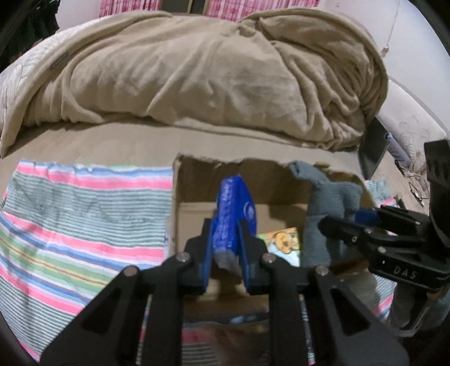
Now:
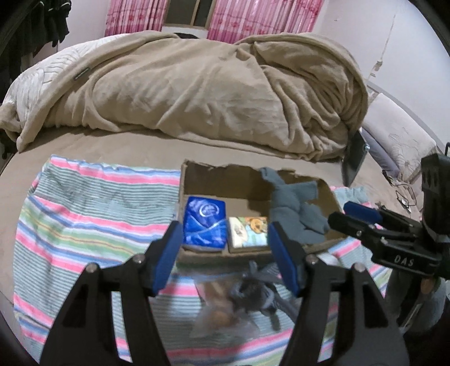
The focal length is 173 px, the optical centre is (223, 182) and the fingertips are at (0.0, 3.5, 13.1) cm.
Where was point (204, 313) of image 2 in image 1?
out of view
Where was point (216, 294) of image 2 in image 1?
[233, 347]
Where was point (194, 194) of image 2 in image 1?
[194, 202]
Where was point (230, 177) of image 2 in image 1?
[245, 176]
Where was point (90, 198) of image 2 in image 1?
[63, 210]
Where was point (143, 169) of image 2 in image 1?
[125, 169]
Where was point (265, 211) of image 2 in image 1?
[295, 219]
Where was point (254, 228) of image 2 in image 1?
[281, 247]
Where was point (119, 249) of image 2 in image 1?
[96, 283]
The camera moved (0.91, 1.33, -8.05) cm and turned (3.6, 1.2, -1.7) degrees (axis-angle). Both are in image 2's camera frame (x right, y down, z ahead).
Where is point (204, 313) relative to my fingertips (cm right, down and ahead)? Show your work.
Same point in image 1: out of view, so can't triangulate
Depth: about 14.3 cm
Right of the camera: about -2.1 cm
Down from the camera: about 13.8 cm
Offset = (right, down, depth) - fingertips = (-2.1, 13.8, 14.3) - (0.0, 3.5, 13.1) = (-2.1, 10.3, 1.2) cm
Would the fingertips close on that exact spot? no
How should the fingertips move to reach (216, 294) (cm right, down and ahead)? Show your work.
Same point in image 1: (233, 347)
Lens distortion: too large to triangulate
Depth: about 16.1 cm
Right of the camera: about -0.8 cm
Down from the camera: about 12.3 cm
Offset = (right, down, depth) - fingertips = (-0.8, 12.3, 16.1) - (0.0, 3.5, 13.1) = (-0.8, 8.8, 3.0) cm
Would the fingertips close on that exact spot? no
